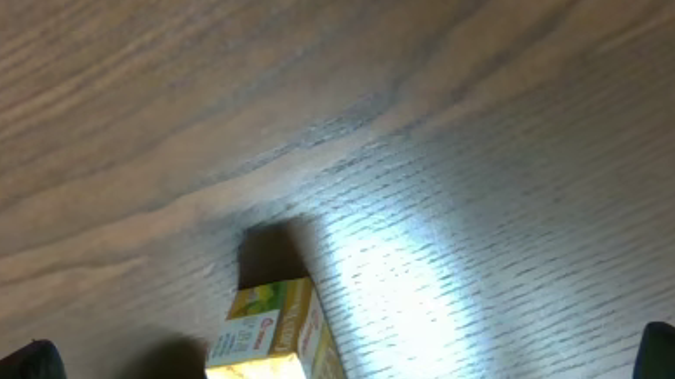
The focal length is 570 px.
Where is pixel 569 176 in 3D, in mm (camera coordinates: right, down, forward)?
(97, -6, 236)

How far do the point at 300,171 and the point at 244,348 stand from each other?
76mm

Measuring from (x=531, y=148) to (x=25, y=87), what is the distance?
0.215 meters

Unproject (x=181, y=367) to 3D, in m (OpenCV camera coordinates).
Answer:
(-0.080, 0.091, 0.291)

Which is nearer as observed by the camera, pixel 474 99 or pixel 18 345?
pixel 474 99

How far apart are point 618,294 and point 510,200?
0.070 m

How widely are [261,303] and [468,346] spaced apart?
10.2 cm

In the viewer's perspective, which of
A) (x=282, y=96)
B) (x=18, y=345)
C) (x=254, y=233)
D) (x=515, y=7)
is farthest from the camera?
(x=18, y=345)

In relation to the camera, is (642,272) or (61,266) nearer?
(642,272)

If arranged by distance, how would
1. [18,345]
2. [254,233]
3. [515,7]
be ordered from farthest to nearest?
[18,345] > [254,233] > [515,7]

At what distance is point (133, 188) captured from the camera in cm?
25.3

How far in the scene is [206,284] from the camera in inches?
10.64

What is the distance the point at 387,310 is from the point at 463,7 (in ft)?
0.459

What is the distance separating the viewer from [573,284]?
25.6 centimetres

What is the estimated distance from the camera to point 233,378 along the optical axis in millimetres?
221

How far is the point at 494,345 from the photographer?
0.271 m

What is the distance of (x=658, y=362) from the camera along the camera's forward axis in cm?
8.9

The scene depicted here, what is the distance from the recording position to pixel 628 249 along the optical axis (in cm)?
24.7

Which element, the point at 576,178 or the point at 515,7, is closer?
the point at 515,7

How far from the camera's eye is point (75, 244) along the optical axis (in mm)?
267

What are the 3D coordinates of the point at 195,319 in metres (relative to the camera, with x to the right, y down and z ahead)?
(-0.069, 0.063, 0.279)

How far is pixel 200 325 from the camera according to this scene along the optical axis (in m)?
0.280

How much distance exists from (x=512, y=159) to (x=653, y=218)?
0.067 m
